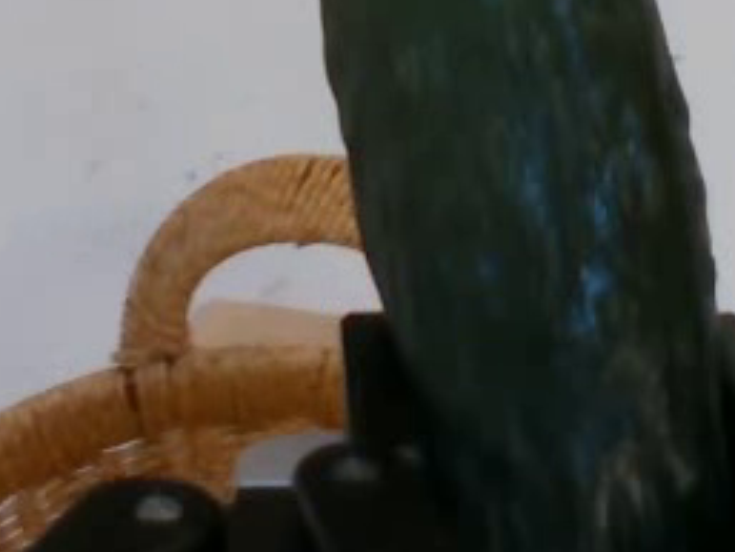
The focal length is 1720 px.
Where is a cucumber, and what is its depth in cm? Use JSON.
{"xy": [499, 64], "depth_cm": 15.0}
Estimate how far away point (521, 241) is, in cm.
14.9
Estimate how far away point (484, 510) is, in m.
0.15
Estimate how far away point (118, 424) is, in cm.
42.8
